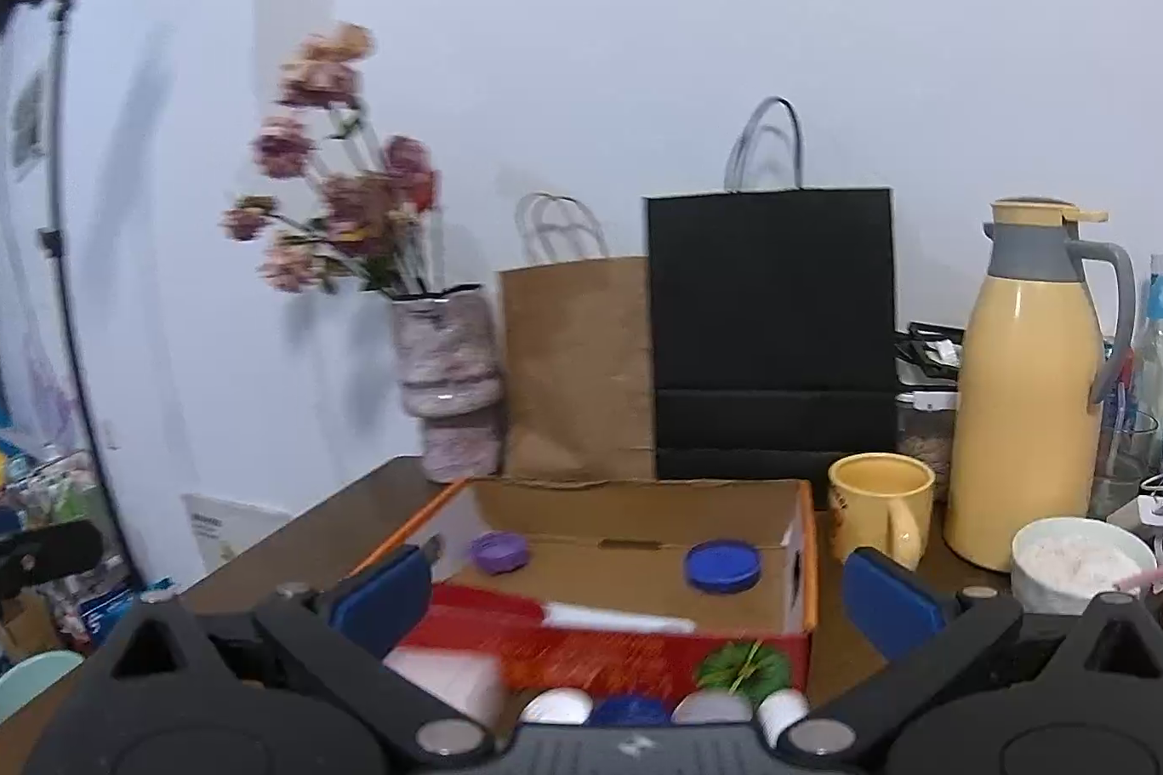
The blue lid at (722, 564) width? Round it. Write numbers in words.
Seven centimetres

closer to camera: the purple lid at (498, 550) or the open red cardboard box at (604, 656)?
The open red cardboard box

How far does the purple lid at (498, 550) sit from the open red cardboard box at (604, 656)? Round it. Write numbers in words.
Twenty-two centimetres

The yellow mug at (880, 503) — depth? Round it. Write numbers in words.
Forty-nine centimetres

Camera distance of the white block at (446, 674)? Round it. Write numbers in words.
Thirty-six centimetres

